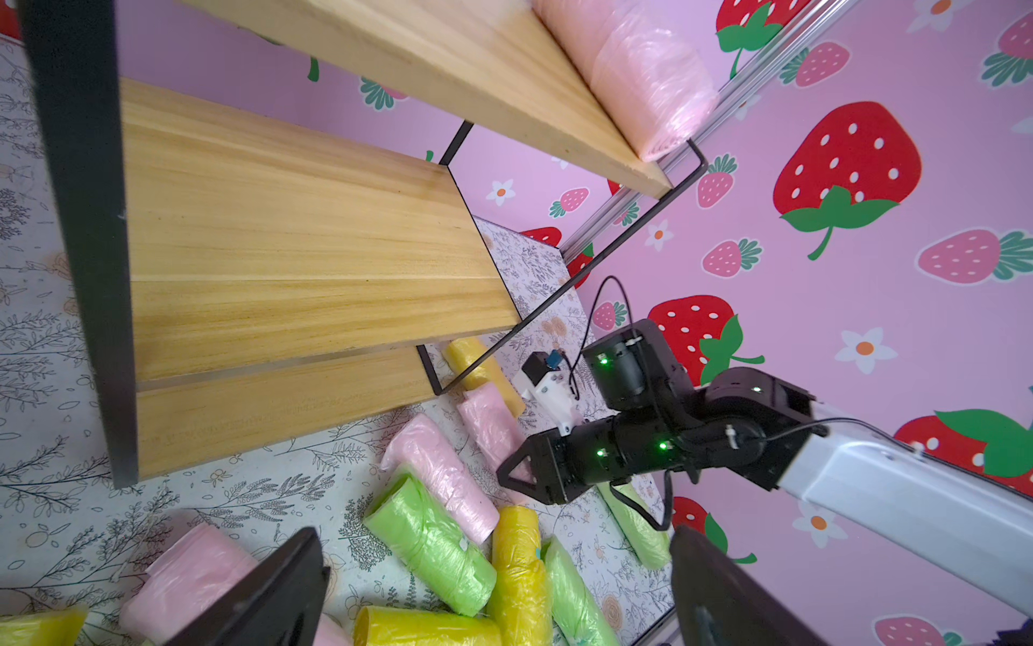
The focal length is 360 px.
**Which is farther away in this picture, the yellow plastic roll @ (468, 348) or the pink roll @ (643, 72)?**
yellow plastic roll

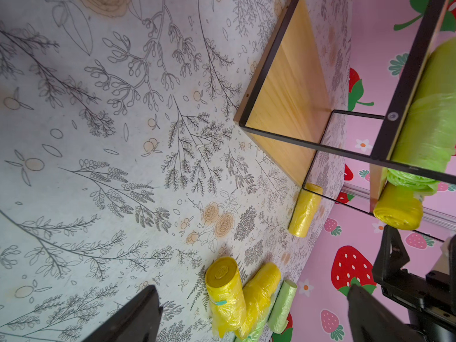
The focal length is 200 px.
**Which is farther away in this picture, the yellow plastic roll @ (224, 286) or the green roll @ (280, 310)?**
green roll

